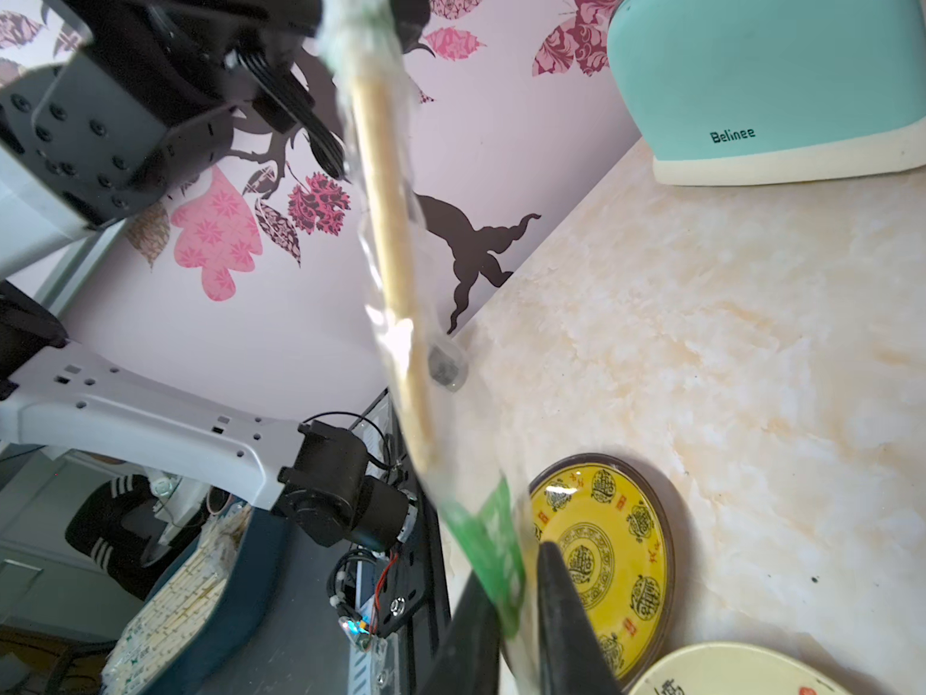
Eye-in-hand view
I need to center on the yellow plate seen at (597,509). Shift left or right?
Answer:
Right
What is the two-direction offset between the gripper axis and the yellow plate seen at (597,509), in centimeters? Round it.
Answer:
Right 6 cm / down 16 cm
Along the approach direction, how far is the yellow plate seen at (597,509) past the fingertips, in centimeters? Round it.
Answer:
~16 cm
